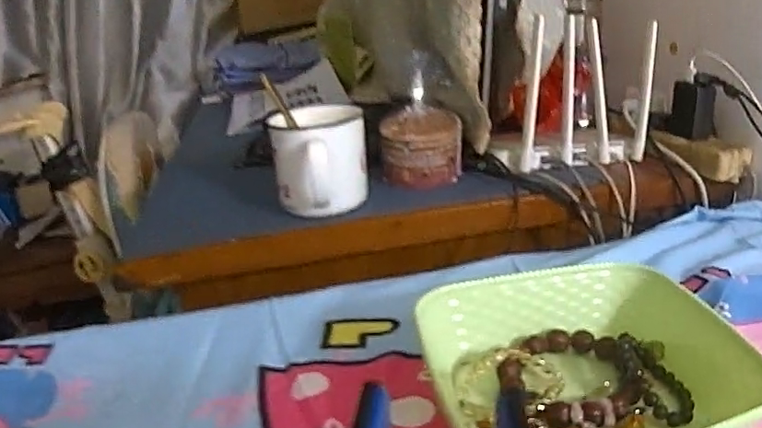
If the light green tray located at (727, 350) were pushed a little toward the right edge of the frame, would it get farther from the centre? yes
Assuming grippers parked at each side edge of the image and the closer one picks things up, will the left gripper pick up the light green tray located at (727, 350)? no
